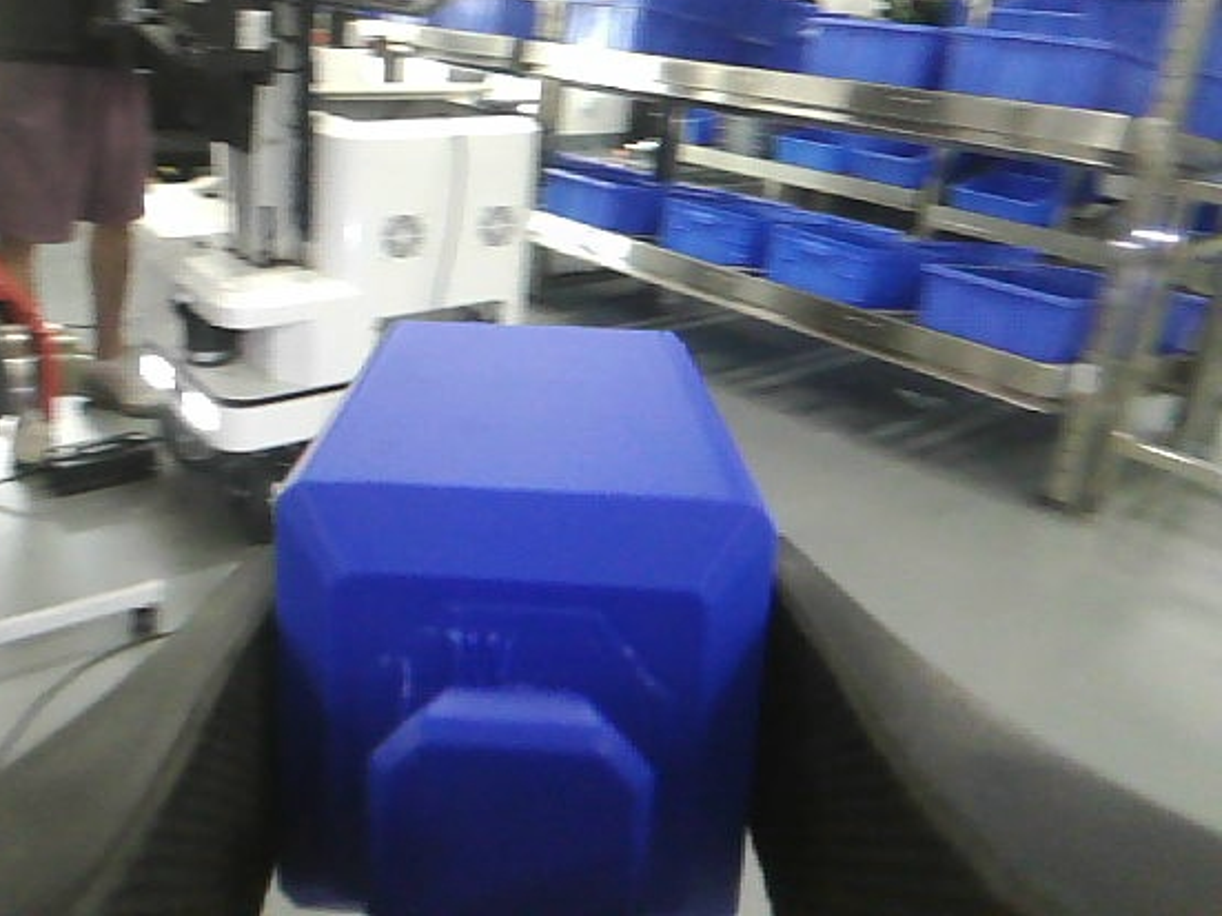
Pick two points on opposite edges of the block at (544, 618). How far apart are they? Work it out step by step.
True size ≈ 4.3 cm
Endpoints: (278, 618), (768, 618)
Size in pixels = 768 - 278 = 490 px
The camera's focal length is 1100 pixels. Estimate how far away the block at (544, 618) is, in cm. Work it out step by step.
Depth = focal length × true size / size in pixels = 1100 × 4.3 / 490 = 9.7 cm
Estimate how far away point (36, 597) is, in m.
1.933
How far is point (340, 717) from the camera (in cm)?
9.2
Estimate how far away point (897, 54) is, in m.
2.664
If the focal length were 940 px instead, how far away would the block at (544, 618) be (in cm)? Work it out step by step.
Depth = focal length × true size / size in pixels = 940 × 4.3 / 490 = 8.2 cm
